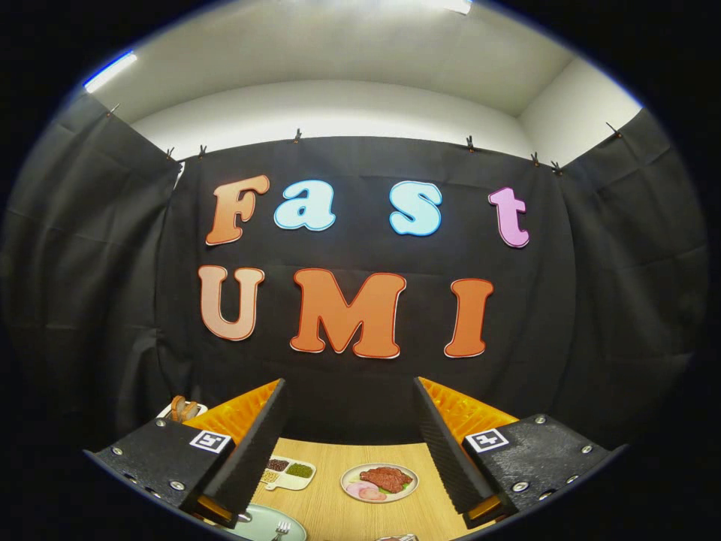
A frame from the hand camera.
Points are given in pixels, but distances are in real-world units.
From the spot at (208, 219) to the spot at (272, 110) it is 772mm.
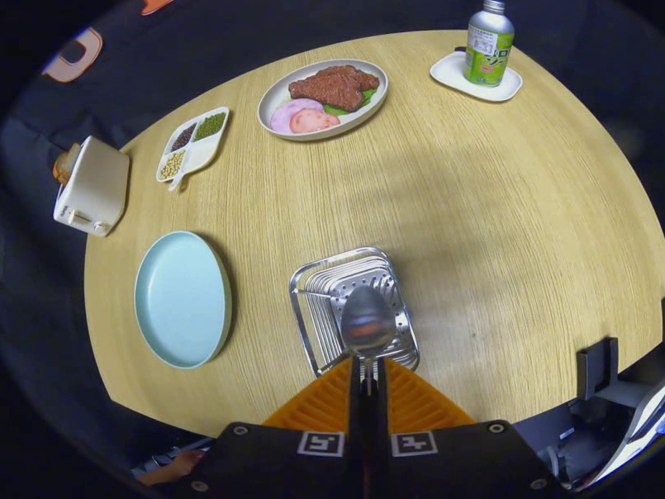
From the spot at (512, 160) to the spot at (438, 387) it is 310mm.
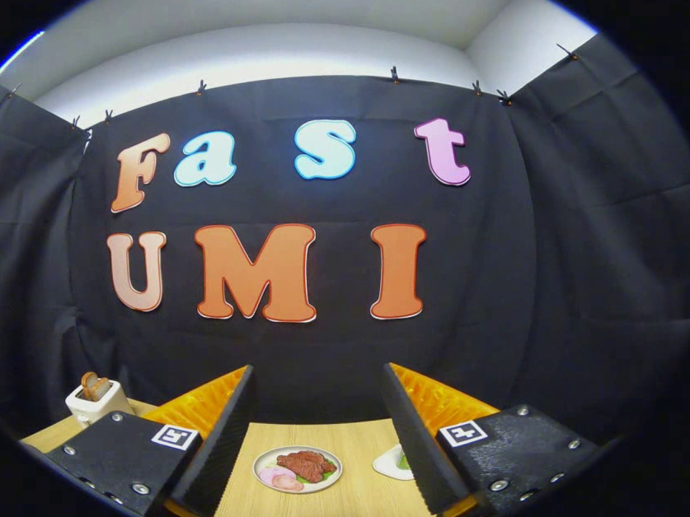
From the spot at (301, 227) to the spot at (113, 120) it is 1094mm.
